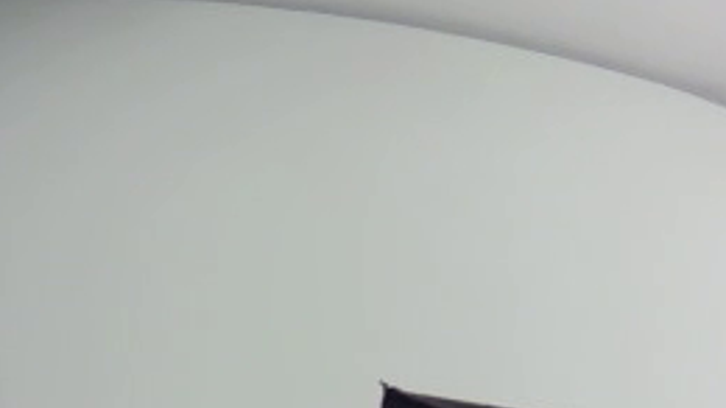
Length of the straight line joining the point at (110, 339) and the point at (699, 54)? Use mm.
I get 671 mm.
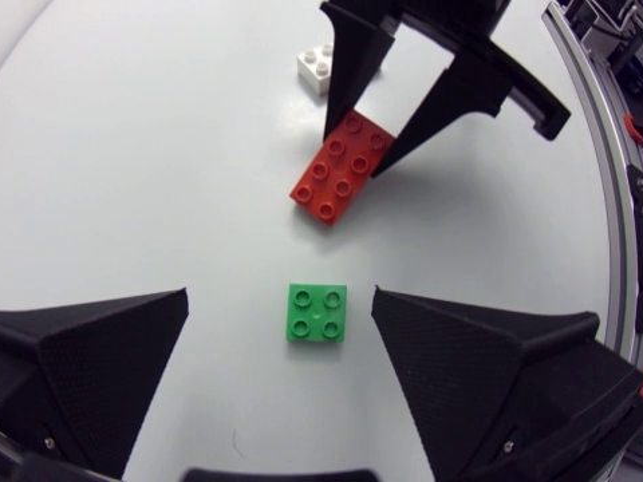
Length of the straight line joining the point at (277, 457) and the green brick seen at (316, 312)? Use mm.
I get 104 mm.
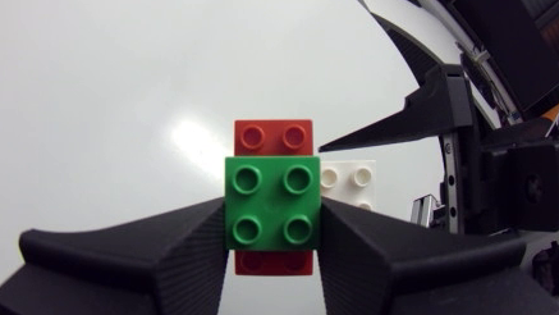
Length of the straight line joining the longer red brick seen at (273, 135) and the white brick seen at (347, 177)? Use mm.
I get 44 mm.
